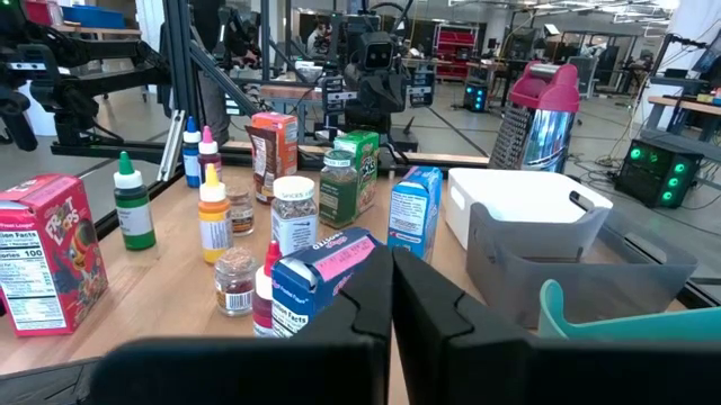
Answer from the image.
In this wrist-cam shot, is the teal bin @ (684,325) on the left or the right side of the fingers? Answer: right
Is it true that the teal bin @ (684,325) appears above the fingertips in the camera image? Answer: no
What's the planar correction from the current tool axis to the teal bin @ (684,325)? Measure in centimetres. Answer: 24.8 centimetres to the right, 13.9 centimetres down
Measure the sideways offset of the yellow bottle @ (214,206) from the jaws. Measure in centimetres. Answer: 17.2 centimetres to the left
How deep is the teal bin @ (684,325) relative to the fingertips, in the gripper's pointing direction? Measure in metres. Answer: roughly 0.141 metres
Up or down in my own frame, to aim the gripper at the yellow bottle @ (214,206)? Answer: down
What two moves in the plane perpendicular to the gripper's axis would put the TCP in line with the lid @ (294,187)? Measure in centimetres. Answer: 8.0 centimetres to the left, 6.8 centimetres down
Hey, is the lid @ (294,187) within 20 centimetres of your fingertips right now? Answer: no
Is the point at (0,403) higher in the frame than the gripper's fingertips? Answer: no
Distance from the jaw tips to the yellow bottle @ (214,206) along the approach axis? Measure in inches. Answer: roughly 11.1 inches
